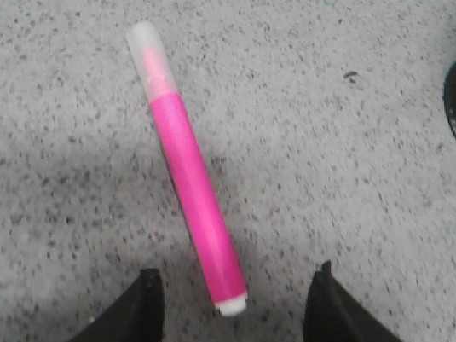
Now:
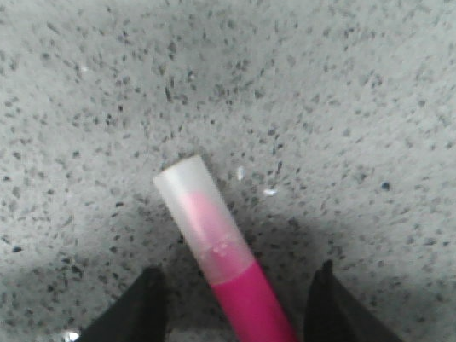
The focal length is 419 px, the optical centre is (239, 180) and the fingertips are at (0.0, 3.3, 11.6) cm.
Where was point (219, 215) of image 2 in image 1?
[162, 59]
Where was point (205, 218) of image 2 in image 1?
[153, 59]
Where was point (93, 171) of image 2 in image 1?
[85, 25]
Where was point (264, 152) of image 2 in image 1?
[196, 46]
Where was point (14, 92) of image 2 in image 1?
out of view
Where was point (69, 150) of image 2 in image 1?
[74, 10]
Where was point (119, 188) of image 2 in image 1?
[100, 40]
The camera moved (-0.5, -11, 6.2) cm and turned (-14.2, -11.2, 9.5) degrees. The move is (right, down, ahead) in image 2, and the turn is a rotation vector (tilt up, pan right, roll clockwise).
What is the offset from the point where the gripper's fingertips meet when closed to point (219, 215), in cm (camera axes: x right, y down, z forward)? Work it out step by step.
Same point in image 1: (162, 59)
Lens distortion: small
Corrected for the turn = (162, 59) rotated by (14.2, 11.2, -9.5) degrees = (212, -51)
Shift in y = -51 - 215 = -266 px
Pixels from centre = -51 - 180 = -231 px
Depth = (focal length * move down - pixels from centre * move ahead) / shift = (419 * (-11) - (-231) * 6.2) / (-266) = (-4609 - (-1432.2)) / (-266) = -3176.8 / (-266) = 11.9 cm
Right of the camera = (x - centre x) * depth / focal length = (219 - 239) * 11.9 / 419 = -0.6 cm
Down from the camera = (y - centre y) * depth / focal length = (215 - 180) * 11.9 / 419 = 1.0 cm
Offset = (right, down, depth) - fingertips = (-0.6, 1.0, 11.9) - (0.0, 3.3, 11.6) = (-0.6, -2.3, 0.3) cm
Between the fingers? no
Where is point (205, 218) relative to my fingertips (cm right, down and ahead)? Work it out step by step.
Same point in image 1: (153, 59)
Lens distortion: small
Corrected for the turn = (153, 59) rotated by (14.2, 11.2, -9.5) degrees = (202, -48)
Shift in y = -48 - 218 = -266 px
Pixels from centre = -48 - 180 = -228 px
Depth = (focal length * move down - pixels from centre * move ahead) / shift = (419 * (-11) - (-228) * 6.2) / (-266) = (-4609 - (-1413.6)) / (-266) = -3195.4 / (-266) = 12.0 cm
Right of the camera = (x - centre x) * depth / focal length = (205 - 239) * 12.0 / 419 = -1.0 cm
Down from the camera = (y - centre y) * depth / focal length = (218 - 180) * 12.0 / 419 = 1.1 cm
Offset = (right, down, depth) - fingertips = (-1.0, 1.1, 12.0) - (0.0, 3.3, 11.6) = (-1.0, -2.2, 0.4) cm
Between the fingers? no
